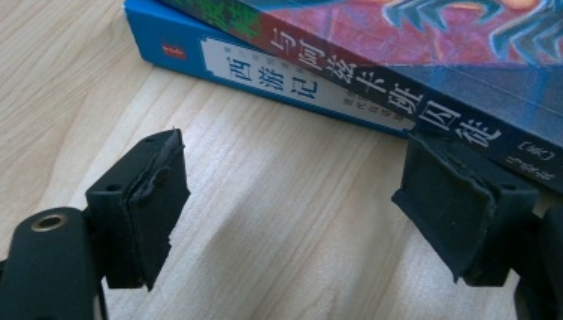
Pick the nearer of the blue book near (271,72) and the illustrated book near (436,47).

the illustrated book

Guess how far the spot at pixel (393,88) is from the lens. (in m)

0.090 m

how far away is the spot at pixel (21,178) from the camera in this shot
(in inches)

5.1 in

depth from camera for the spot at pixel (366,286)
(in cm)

10.5 cm

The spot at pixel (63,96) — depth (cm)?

14.7 cm

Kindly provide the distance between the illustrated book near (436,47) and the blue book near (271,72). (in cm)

5.8 cm

